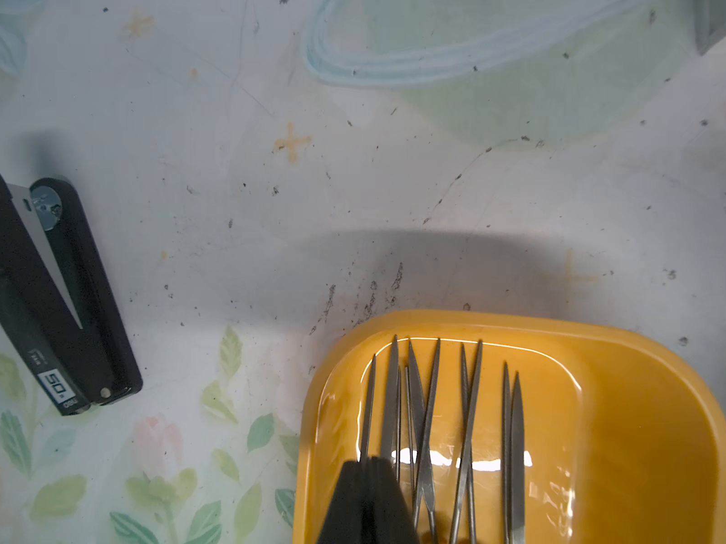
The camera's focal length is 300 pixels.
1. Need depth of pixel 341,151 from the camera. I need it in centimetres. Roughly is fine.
20 cm
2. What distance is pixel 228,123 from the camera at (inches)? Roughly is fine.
8 in
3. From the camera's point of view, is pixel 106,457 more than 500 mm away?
no
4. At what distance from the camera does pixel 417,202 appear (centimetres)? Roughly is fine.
19 cm
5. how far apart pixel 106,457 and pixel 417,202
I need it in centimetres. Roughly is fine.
27 cm
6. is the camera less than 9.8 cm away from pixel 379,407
no
